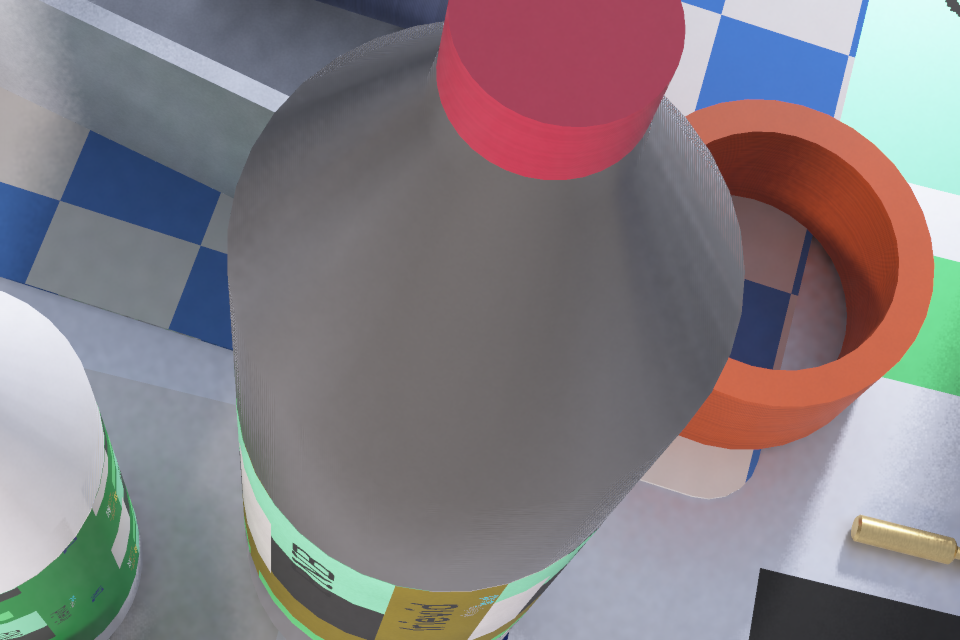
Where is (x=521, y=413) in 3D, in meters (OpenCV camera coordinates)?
(0.006, 0.014, 0.253)

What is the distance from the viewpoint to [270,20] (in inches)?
21.57

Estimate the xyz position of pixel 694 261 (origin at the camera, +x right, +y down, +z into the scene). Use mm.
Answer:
(33, -9, 257)

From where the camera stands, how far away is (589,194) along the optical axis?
0.224m

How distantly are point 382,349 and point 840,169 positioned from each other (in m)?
0.293

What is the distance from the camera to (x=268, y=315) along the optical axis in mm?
265

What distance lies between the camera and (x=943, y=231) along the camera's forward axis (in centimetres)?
55.6

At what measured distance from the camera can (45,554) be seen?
0.358 metres

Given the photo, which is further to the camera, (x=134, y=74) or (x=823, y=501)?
(x=823, y=501)

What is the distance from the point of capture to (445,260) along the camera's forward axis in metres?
0.235

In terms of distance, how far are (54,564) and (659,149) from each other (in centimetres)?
19.5

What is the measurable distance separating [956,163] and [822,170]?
7.4 centimetres

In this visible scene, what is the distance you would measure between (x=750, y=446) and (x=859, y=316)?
0.055 meters

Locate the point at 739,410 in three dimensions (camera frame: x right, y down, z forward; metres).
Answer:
(0.075, 0.026, 0.484)

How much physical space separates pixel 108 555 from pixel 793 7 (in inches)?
12.09

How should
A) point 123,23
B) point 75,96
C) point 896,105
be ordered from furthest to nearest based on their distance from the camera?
point 896,105 > point 75,96 > point 123,23

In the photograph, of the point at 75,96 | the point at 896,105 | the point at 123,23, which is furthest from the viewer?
the point at 896,105

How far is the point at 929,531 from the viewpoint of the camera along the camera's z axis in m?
0.521

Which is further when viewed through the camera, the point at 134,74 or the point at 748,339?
the point at 748,339

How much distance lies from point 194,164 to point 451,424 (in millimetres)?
284

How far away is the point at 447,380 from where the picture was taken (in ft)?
0.816

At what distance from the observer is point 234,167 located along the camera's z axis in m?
0.506
